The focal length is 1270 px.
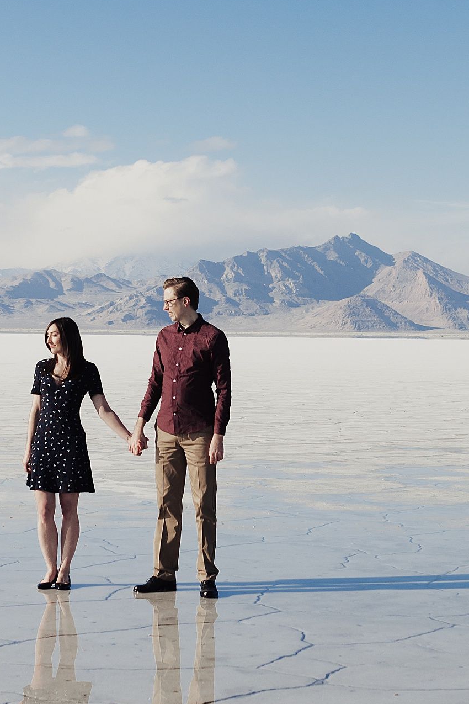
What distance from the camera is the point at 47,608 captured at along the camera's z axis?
5758 mm

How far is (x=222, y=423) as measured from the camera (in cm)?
617

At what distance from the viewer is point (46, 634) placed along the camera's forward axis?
5.26 metres

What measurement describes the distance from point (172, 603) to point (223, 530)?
2102mm

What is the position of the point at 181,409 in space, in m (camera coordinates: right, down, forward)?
(-0.27, 0.29, 6.34)

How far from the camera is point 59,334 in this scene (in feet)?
20.8

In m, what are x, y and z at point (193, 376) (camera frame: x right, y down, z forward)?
(-0.21, 0.13, 6.36)

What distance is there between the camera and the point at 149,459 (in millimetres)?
12251

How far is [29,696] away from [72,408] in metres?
2.17

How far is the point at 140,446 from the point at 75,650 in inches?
56.6

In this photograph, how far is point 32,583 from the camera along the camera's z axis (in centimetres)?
628

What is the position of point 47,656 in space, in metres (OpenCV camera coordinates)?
(-0.72, 1.17, 4.88)

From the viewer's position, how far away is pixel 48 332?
21.0ft

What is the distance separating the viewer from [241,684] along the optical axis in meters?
4.56

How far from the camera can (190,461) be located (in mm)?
6386
